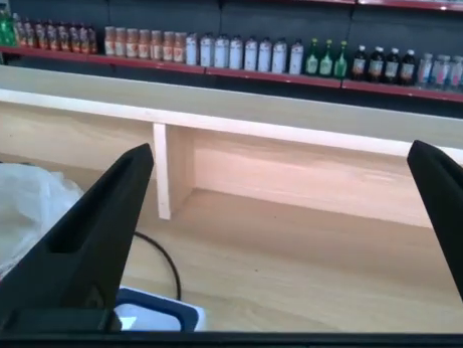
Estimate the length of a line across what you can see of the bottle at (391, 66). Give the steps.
Real size ≈ 17.3 cm
Edges: (389, 82), (394, 48)
Size in the image = sqrt((394 - 389)^2 + (82 - 48)^2) = 34 px
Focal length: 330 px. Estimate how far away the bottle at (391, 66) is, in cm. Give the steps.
Depth = focal length * real size / size in the image = 330 * 17.3 / 34 = 167.9 cm
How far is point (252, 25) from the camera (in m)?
1.901
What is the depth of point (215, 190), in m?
0.549
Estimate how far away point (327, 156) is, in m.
0.481
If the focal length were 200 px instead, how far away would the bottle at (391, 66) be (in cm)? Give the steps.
Depth = focal length * real size / size in the image = 200 * 17.3 / 34 = 101.8 cm
